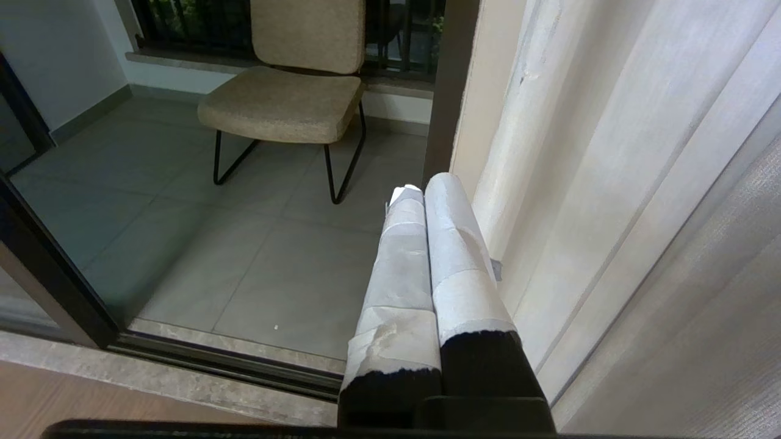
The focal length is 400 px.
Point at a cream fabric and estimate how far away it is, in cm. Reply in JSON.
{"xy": [307, 31], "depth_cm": 174.5}
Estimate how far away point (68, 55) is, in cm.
189.1
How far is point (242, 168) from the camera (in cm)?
188.4
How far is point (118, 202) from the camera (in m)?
1.675
